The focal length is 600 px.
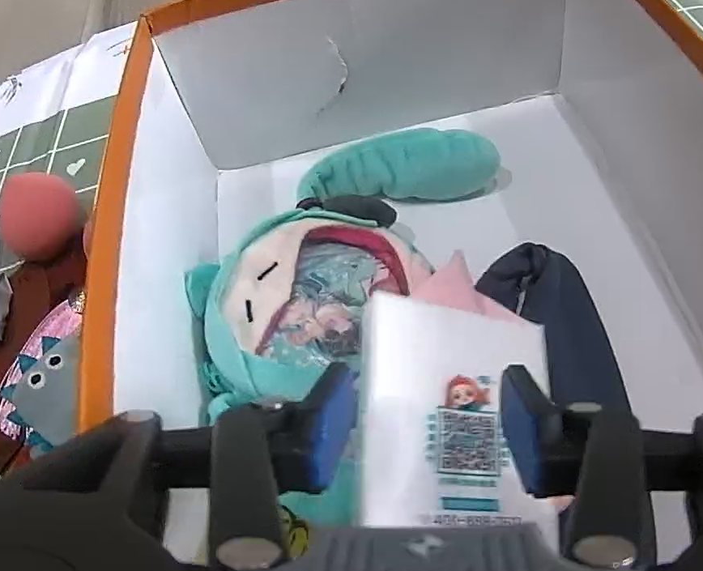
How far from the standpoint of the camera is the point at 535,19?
278mm

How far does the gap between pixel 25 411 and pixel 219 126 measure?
6.80 inches

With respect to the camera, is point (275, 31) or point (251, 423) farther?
point (275, 31)

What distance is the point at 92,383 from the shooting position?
0.148 m

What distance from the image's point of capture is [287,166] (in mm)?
328

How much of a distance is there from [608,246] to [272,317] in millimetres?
156

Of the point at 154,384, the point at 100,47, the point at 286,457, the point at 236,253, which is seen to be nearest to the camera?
the point at 286,457

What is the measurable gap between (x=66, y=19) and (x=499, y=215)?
51.0 centimetres

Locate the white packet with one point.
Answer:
[459,394]

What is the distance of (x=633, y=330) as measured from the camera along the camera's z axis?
0.788 ft

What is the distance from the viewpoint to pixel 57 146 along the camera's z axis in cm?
39.3

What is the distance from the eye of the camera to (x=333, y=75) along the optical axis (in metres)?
0.290

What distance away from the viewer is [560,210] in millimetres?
281

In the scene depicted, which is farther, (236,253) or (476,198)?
(476,198)

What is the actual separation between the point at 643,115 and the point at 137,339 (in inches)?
8.37

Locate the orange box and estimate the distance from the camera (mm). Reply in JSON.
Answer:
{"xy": [103, 257], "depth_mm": 173}

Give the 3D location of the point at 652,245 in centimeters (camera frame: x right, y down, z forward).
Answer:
(13.6, -1.7, 25.2)

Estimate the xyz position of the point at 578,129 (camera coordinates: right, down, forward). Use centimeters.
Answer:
(12.1, -8.3, 30.1)

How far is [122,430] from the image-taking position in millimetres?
88
